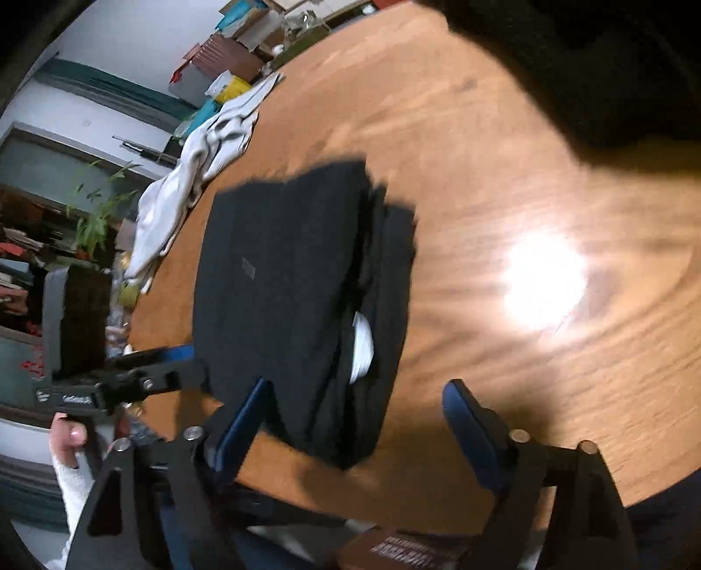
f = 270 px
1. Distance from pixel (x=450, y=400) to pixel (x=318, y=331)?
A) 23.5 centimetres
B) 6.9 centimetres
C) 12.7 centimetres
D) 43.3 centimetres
B) 6.9 centimetres
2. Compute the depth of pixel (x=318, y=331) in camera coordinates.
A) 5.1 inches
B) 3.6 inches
A) 5.1 inches
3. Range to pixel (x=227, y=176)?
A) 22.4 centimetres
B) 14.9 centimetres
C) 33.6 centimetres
C) 33.6 centimetres
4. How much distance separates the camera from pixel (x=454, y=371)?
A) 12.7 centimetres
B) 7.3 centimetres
A) 12.7 centimetres
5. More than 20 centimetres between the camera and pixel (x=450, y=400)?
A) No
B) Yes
A) No
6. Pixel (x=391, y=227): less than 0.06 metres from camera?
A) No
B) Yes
A) No
